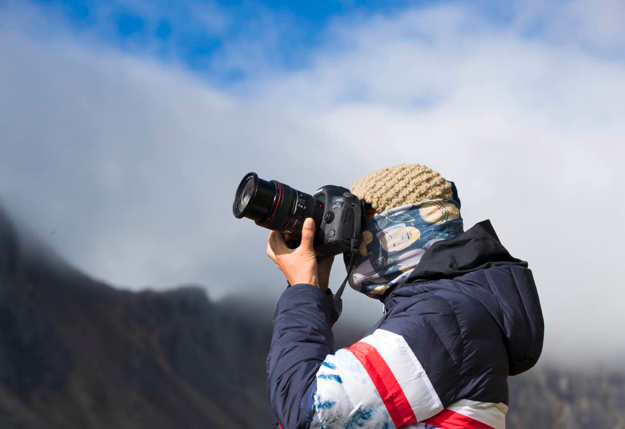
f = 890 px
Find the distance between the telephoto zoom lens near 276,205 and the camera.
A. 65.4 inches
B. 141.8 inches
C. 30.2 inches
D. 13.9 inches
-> A.
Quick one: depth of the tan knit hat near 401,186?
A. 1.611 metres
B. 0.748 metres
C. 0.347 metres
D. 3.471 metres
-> A.
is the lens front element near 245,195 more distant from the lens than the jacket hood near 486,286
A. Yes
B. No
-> A.
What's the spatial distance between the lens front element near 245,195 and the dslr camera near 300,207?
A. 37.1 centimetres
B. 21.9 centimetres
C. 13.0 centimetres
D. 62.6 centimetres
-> C.
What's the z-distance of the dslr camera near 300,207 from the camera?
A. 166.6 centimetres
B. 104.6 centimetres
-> A.
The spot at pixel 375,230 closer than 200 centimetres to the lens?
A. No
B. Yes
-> B.
